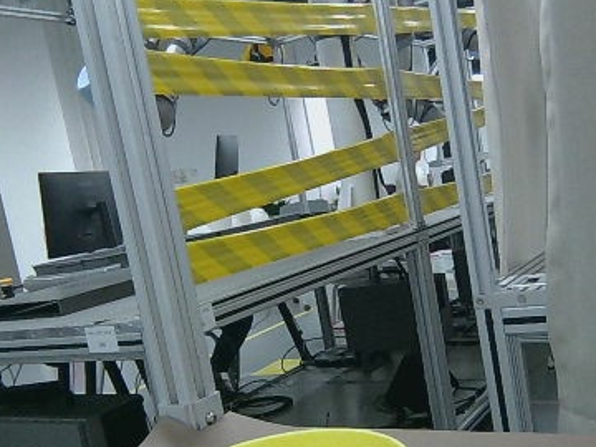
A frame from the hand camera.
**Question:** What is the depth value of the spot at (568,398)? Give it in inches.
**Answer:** 28.8in

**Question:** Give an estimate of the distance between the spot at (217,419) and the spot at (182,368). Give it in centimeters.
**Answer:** 6.9cm

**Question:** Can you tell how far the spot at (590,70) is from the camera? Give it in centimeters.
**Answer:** 66.3cm

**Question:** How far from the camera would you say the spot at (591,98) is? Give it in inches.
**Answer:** 26.1in

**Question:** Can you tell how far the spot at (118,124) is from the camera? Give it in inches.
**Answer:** 28.8in

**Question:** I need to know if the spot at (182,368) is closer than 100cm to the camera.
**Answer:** yes

